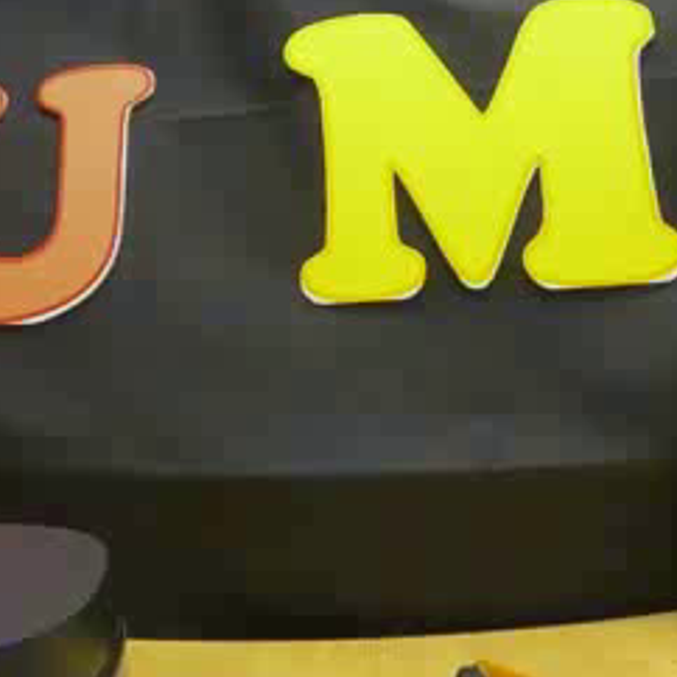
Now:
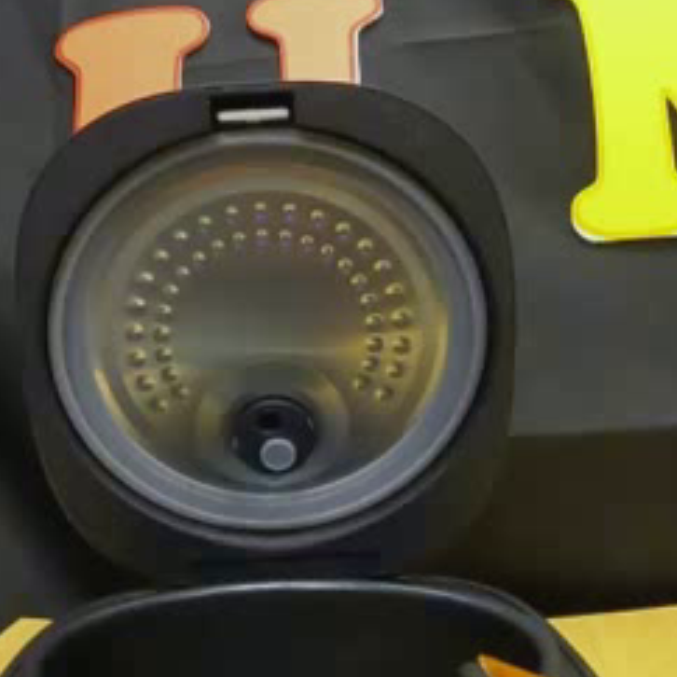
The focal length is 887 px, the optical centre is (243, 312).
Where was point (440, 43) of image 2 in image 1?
[201, 119]
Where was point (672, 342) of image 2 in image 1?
[396, 398]
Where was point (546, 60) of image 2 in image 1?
[291, 135]
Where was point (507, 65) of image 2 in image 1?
[258, 140]
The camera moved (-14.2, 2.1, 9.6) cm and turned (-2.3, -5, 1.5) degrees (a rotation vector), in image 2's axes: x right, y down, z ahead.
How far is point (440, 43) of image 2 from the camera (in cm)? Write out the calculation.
In image 1: (201, 119)
Lens distortion: too large to triangulate
Depth by eye ≈ 68.9 cm
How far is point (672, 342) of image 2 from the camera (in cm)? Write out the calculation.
In image 1: (396, 398)
Lens distortion: too large to triangulate
Depth by eye ≈ 61.8 cm
